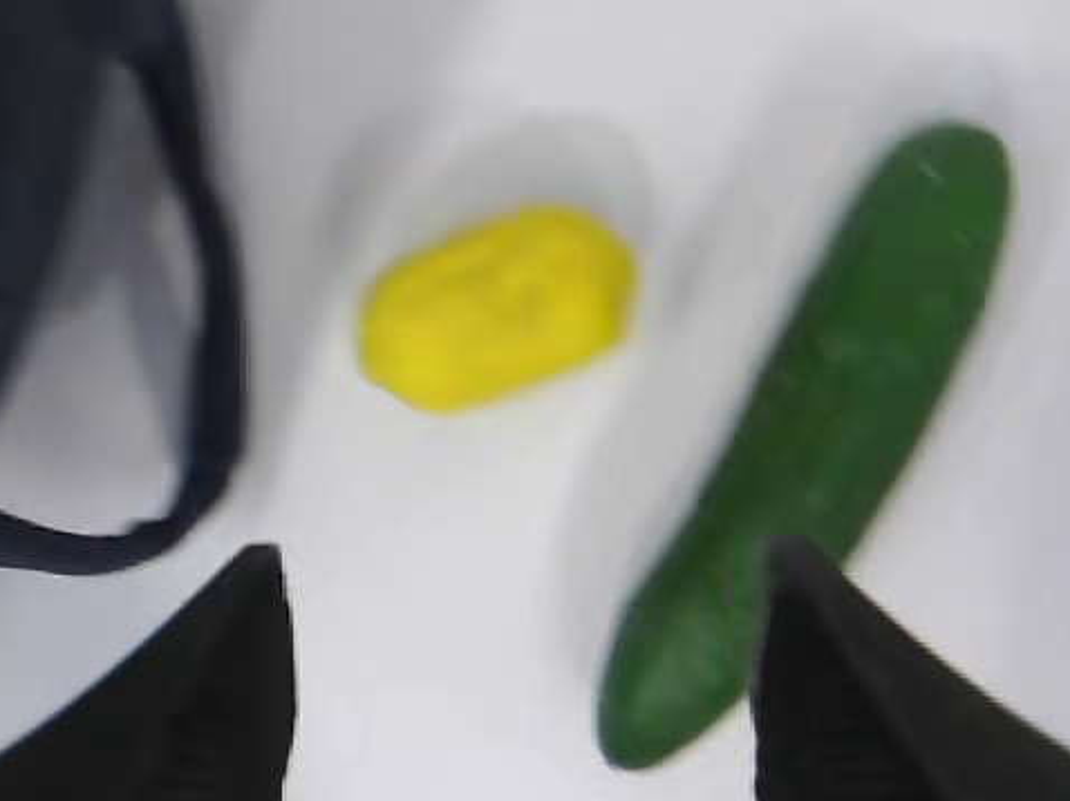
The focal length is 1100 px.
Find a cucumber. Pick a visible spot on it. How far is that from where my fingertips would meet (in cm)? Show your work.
Where the fingertips would meet: at (513, 616), depth ≈ 12.1 cm
Cucumber: at (849, 388), depth ≈ 24.2 cm
Ahead = object depth - fingertip depth = 24.2 - 12.1 = 12.1 cm
Right of the fingertips ≈ 7.3 cm
Down from the fingertips ≈ -2.5 cm
Total distance = sqrt(ahead^2 + right^2 + down^2) = sqrt(12.1^2 + 7.3^2 + (-2.5)^2) = 14.4 cm
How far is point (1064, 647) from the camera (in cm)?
25.5
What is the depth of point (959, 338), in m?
0.241
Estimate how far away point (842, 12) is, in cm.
27.1
